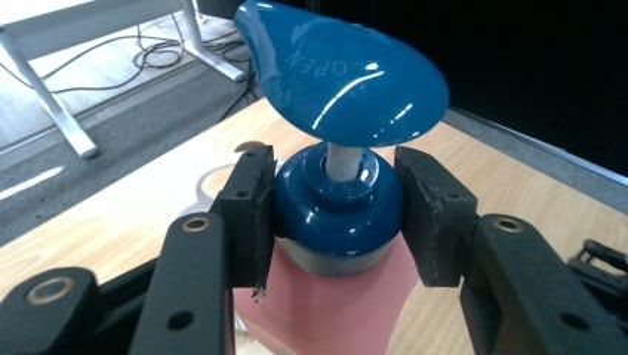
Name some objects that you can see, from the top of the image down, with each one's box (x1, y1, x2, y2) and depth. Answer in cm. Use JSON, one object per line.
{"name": "white metal desk frame", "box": [0, 0, 244, 158], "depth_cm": 121.4}
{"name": "black cable", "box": [0, 15, 184, 93], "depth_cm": 172.6}
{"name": "black cable", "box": [218, 59, 259, 123], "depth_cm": 161.9}

